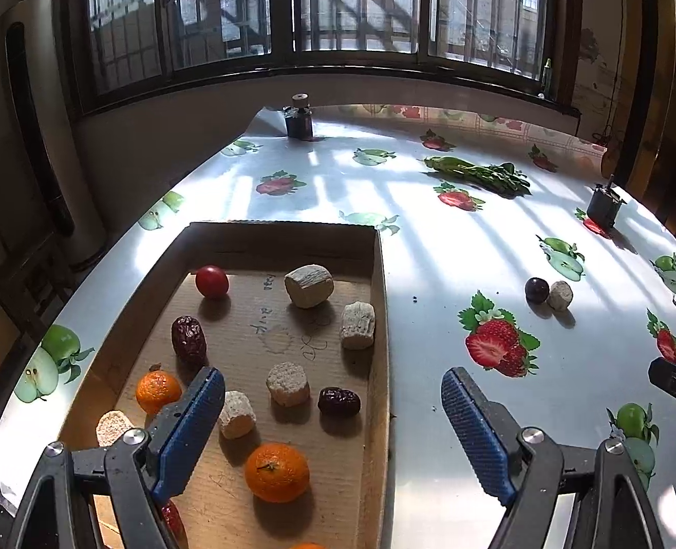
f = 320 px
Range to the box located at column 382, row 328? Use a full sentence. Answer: In this image, the depth of the box located at column 382, row 328 is roughly 0.216 m.
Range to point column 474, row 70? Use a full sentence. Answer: In this image, the depth of point column 474, row 70 is roughly 1.098 m.
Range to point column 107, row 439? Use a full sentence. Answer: In this image, the depth of point column 107, row 439 is roughly 0.146 m.
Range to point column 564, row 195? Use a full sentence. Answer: In this image, the depth of point column 564, row 195 is roughly 0.478 m.
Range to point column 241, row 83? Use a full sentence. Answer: In this image, the depth of point column 241, row 83 is roughly 1.151 m.
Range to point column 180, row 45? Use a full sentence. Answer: In this image, the depth of point column 180, row 45 is roughly 1.176 m.
